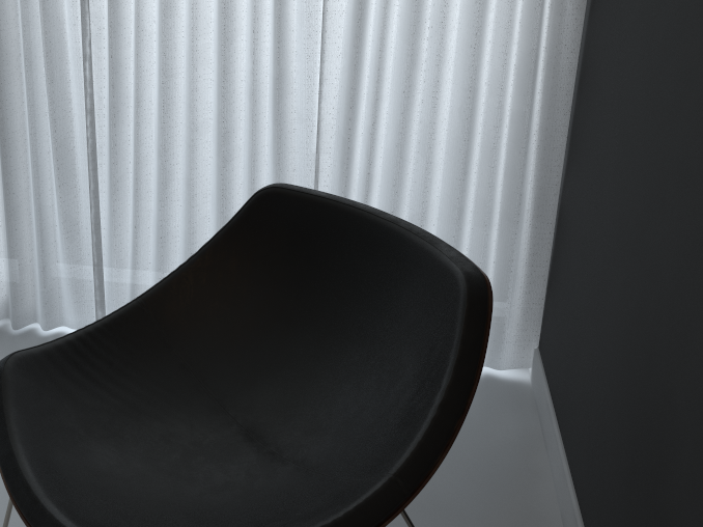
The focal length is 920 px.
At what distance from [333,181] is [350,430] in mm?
888

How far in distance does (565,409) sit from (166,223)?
1.12 metres

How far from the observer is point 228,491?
1660mm

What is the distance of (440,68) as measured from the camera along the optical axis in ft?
7.36

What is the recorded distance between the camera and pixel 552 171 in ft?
7.72

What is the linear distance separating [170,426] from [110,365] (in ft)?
0.56

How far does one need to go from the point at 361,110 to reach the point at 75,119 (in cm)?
77

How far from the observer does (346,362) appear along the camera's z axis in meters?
1.80

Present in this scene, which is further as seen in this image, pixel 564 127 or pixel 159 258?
pixel 159 258

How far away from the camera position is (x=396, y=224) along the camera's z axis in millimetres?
1778

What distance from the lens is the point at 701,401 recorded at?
4.28 feet

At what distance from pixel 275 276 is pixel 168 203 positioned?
0.65 metres

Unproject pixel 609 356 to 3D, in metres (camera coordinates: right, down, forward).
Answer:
(0.49, 0.17, 1.81)

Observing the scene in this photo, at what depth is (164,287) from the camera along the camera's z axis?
1906 millimetres

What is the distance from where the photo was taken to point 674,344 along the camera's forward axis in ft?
4.70

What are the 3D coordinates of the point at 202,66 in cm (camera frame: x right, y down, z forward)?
(-38, -50, 230)

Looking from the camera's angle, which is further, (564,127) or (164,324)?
(564,127)

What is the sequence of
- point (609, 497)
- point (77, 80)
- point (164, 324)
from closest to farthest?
point (609, 497) → point (164, 324) → point (77, 80)

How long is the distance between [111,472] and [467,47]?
1.28 meters

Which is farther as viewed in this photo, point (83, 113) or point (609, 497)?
point (83, 113)

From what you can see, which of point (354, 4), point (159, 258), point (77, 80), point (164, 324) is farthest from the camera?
point (159, 258)

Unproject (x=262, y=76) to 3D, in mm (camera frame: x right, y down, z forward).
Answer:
(-226, -478, 2305)

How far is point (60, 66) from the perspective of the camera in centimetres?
231
